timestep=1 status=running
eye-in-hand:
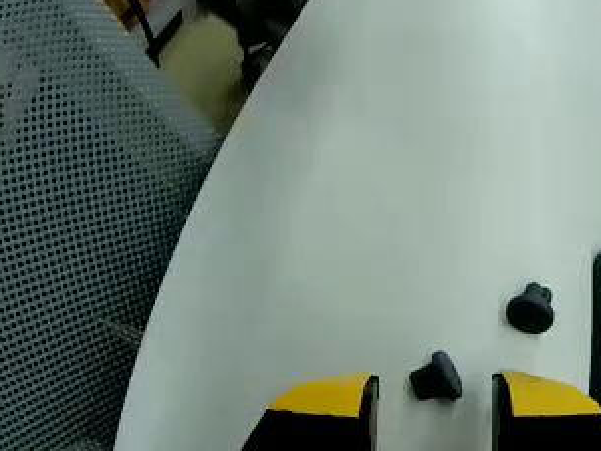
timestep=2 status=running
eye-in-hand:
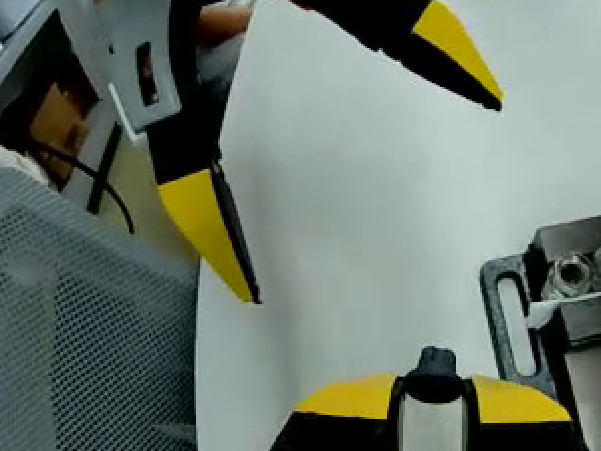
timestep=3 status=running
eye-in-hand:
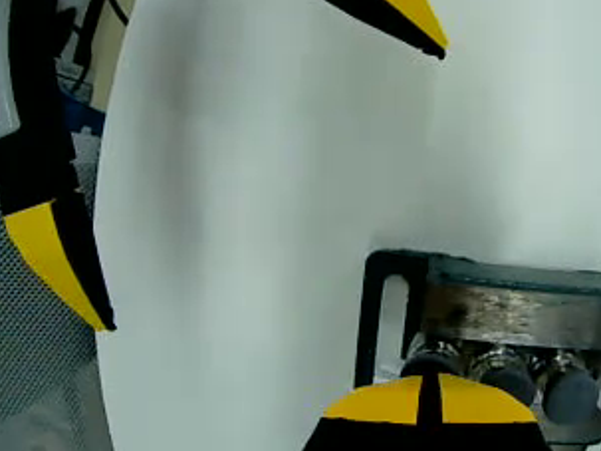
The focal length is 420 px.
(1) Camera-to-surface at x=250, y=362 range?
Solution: 219 millimetres
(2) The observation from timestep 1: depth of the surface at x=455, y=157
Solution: 183 millimetres
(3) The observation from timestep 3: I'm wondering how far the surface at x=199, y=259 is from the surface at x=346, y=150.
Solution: 100 millimetres
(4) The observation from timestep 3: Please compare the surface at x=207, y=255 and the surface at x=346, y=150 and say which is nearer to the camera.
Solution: the surface at x=346, y=150
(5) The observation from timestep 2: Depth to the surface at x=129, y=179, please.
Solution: 1591 millimetres
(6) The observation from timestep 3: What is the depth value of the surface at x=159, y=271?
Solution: 238 millimetres
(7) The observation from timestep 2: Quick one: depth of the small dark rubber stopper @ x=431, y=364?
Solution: 123 millimetres
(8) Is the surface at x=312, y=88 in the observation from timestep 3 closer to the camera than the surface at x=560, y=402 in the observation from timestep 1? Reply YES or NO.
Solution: NO
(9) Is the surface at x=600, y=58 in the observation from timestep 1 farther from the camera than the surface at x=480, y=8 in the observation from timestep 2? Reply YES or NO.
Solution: NO
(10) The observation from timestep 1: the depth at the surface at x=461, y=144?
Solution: 186 millimetres
